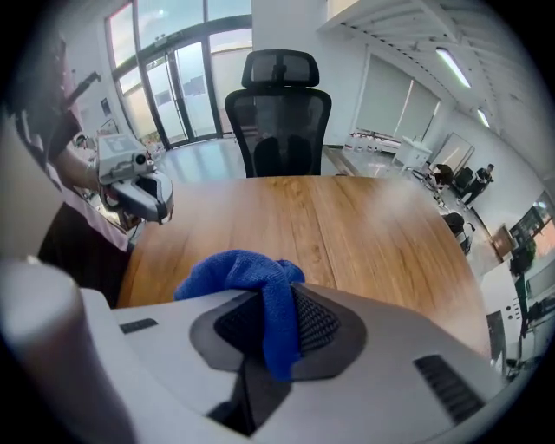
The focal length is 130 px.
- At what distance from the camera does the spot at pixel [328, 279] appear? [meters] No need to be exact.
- 0.2 m
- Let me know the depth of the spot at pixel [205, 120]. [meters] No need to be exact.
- 2.7 m
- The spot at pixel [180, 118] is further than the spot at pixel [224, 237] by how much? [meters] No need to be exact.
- 2.2 m
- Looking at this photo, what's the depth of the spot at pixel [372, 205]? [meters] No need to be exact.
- 0.3 m
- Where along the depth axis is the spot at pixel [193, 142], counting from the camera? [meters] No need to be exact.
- 3.0 m
